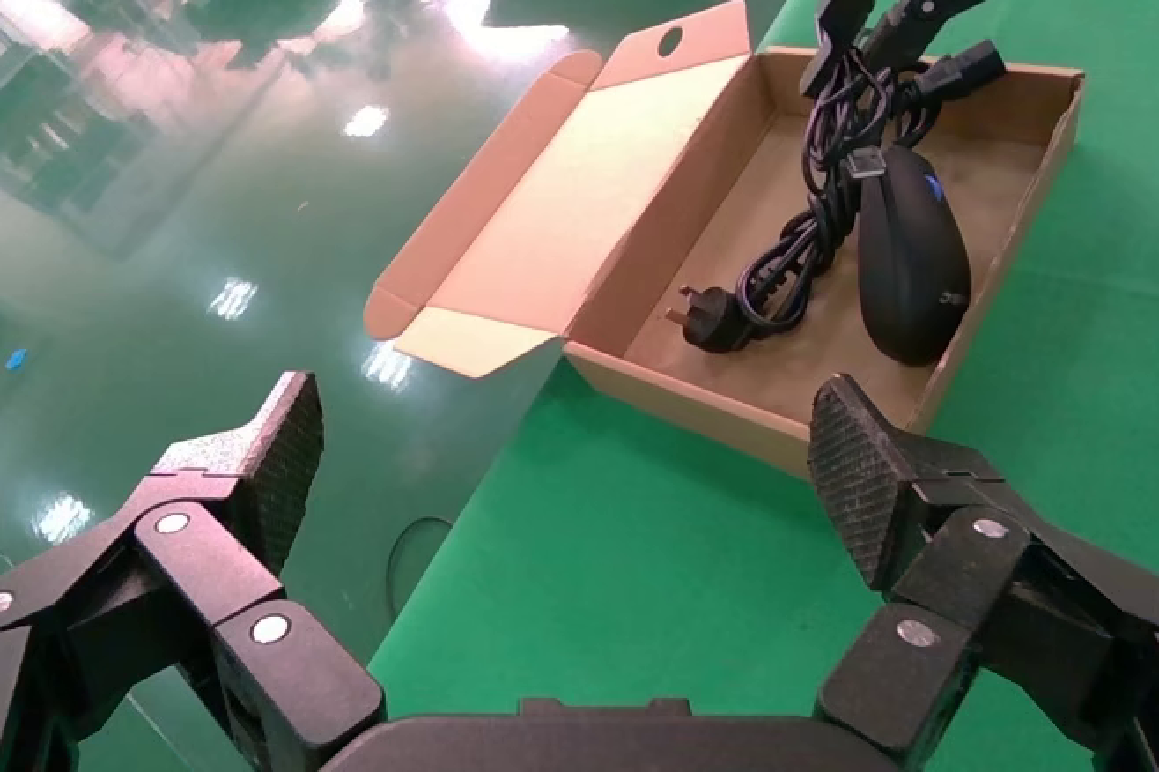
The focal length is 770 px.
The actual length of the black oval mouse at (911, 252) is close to 10 cm.
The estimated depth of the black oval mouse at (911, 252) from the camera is 34 cm.
